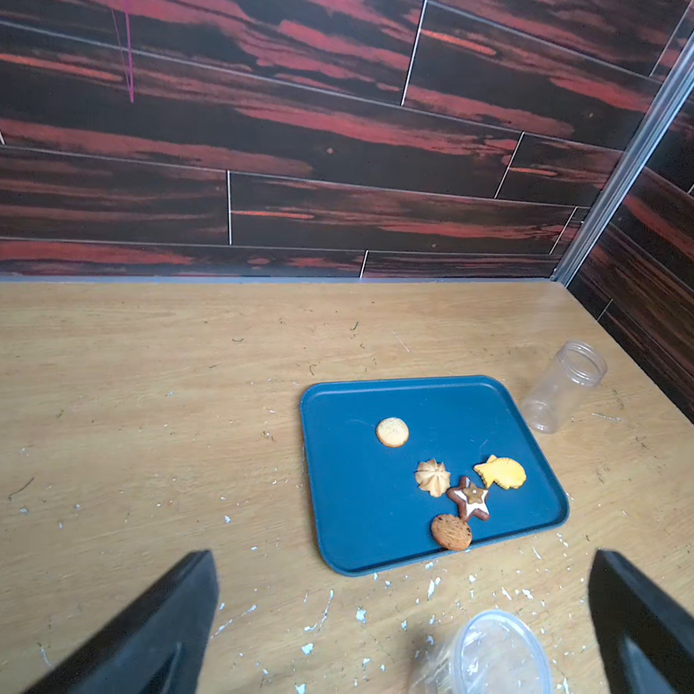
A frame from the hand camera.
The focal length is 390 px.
**Question:** Would the gripper still be short of the brown star at column 464, row 495 after advancing 50cm in the direction it points? True or false?
**Answer:** false

**Question:** Along the tool's pointing axis, how far past the tip is the blue tray at column 372, row 507?
**Answer:** about 23.6cm

**Question:** Work out how far left or right the blue tray at column 372, row 507 is from the claw.
**Answer:** left: 2.5cm

**Question:** Would a move to the left bring the gripper in line with the brown star at column 464, row 495? True or false?
**Answer:** false

